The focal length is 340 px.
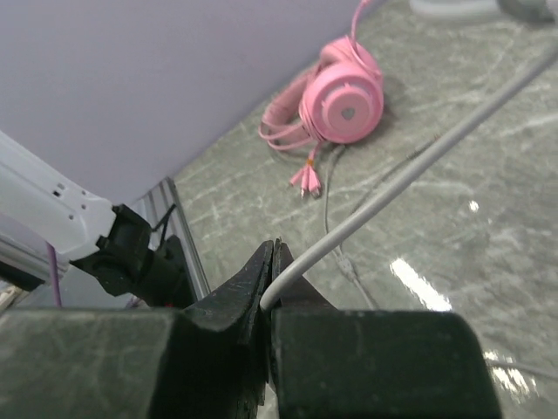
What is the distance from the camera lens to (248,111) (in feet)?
2.358

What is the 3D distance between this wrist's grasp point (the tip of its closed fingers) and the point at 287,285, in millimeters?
55

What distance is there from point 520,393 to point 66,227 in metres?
0.430

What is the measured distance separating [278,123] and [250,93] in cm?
16.7

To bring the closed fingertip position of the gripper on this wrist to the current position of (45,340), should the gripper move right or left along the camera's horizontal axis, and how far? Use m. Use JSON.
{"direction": "left", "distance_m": 0.017}

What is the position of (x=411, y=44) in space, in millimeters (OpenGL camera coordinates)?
(210, 273, -568)

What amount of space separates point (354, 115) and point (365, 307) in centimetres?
24.4

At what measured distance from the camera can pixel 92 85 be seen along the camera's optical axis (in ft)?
1.918

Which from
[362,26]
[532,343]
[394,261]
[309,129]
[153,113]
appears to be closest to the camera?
[532,343]

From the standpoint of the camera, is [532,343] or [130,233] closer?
[532,343]

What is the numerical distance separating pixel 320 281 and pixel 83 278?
50.9cm

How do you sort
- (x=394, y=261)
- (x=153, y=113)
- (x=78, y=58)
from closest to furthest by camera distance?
(x=394, y=261), (x=78, y=58), (x=153, y=113)

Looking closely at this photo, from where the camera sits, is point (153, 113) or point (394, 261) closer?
point (394, 261)

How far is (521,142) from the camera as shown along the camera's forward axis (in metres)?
0.360

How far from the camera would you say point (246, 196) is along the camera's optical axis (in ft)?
1.797

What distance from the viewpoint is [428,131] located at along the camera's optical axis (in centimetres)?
43.5

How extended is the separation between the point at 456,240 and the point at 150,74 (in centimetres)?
56.5

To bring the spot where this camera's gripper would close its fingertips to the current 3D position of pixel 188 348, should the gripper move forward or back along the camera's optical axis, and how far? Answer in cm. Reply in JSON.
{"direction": "back", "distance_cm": 11.1}

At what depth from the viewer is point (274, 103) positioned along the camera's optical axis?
23.01 inches

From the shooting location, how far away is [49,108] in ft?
1.887

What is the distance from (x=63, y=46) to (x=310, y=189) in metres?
0.459

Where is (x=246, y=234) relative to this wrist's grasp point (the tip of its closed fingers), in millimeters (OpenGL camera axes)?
(-51, -20, -346)

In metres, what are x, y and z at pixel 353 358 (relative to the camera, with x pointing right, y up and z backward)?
(0.006, -0.014, -0.031)

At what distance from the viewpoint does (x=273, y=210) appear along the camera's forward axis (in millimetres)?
494

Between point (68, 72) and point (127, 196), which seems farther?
point (127, 196)

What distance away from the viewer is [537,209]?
31.2 cm

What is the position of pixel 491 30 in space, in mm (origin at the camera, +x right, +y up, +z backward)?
(297, 256, -488)
